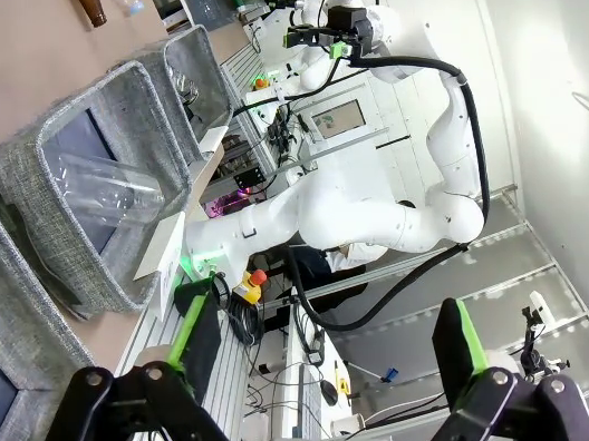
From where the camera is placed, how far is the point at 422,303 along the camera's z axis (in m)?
3.63

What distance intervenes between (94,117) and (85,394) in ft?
1.81

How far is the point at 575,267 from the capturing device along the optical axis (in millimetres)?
3054

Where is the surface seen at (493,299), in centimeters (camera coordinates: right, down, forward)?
(185.0, 74.3, 341.2)

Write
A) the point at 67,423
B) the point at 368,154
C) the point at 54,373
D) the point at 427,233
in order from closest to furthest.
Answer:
the point at 67,423
the point at 54,373
the point at 427,233
the point at 368,154

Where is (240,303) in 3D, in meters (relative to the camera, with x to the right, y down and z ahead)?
(-0.154, 0.237, 1.128)

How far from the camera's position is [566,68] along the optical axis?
7.213ft

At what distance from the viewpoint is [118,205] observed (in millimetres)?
555

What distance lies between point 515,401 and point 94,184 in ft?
1.81

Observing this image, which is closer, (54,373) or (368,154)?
(54,373)

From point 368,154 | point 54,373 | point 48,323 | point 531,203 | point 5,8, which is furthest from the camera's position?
point 531,203

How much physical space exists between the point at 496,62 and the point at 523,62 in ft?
1.63

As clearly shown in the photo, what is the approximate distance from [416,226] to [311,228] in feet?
0.74

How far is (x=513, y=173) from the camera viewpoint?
3.89 metres

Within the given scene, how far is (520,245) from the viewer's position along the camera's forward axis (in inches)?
146.19

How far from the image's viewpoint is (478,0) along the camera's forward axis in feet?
9.82

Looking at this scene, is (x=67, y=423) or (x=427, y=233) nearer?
(x=67, y=423)

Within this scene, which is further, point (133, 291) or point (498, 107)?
point (498, 107)

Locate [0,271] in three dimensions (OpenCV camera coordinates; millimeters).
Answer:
(-247, 44, 275)

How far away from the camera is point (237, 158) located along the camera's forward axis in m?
2.28

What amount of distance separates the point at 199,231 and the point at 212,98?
0.32 metres

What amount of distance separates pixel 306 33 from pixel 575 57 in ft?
7.82

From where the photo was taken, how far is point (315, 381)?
1.16 metres
